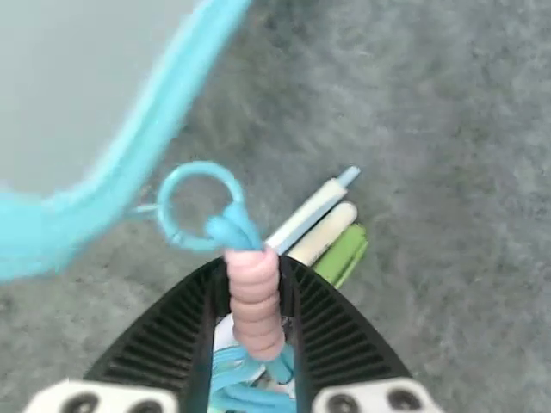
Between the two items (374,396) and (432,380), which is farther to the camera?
(432,380)

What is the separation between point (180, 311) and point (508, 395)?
0.214m

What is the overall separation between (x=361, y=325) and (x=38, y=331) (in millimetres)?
158

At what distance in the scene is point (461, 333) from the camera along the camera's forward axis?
8.42 inches

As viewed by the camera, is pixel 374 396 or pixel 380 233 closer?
pixel 374 396

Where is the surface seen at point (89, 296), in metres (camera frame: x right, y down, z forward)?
(-0.090, 0.042, 0.181)

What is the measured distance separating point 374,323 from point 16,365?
0.572ft

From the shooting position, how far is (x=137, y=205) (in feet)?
0.592

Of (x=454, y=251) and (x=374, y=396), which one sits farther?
(x=454, y=251)

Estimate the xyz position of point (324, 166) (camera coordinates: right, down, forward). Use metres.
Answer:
(0.020, -0.020, 0.193)

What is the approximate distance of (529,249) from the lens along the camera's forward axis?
0.215 m

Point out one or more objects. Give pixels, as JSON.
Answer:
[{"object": "ring", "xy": [201, 206]}]

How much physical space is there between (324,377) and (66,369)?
0.153m

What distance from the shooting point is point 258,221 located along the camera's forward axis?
0.191 metres

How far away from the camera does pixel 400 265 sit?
0.205 meters

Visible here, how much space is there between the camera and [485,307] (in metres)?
0.214

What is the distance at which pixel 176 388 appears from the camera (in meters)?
0.078

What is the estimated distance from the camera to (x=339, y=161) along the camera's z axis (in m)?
0.194
